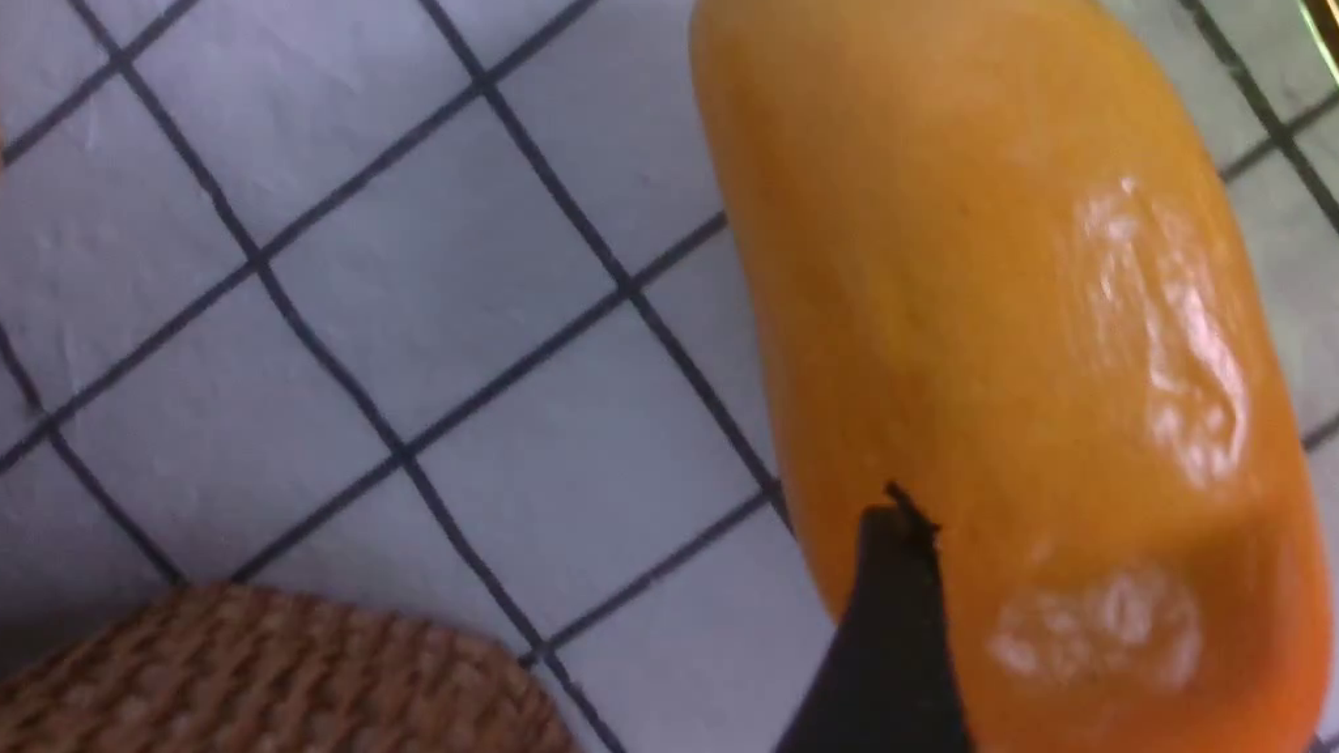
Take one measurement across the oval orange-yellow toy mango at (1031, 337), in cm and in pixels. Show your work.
Physical span ≈ 5.7 cm
Edge pixels: (763, 372), (1260, 309)
Span in pixels = √((1260 − 763)² + (372 − 309)²) = 501 px
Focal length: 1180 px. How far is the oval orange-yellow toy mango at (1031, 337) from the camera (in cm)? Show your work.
Distance from the camera = focal length × physical span / span in pixels = 1180 × 5.7 / 501 = 13.4 cm
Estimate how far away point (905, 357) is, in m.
0.13
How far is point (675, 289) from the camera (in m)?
0.20
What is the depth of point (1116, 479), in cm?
12.7
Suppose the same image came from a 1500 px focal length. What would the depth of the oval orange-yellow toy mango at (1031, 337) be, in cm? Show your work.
Distance from the camera = focal length × physical span / span in pixels = 1500 × 5.7 / 501 = 17.1 cm
